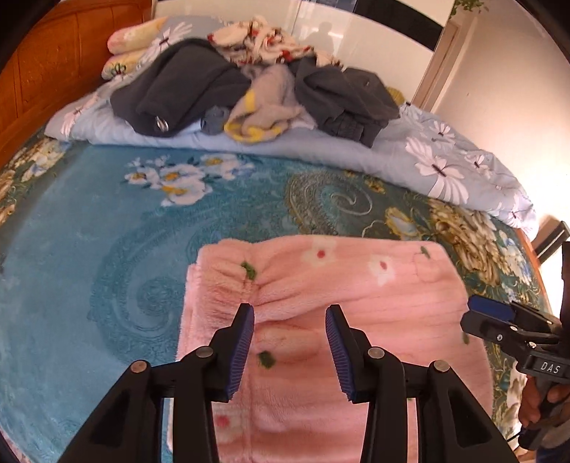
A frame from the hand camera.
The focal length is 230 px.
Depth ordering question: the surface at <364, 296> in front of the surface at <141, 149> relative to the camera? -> Yes
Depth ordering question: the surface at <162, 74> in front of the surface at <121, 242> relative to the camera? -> No
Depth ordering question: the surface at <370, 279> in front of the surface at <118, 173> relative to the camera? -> Yes
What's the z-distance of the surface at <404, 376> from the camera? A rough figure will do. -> 60 mm
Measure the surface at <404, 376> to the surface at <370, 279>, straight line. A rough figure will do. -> 115 mm
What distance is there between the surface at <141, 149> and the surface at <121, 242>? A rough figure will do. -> 237 mm
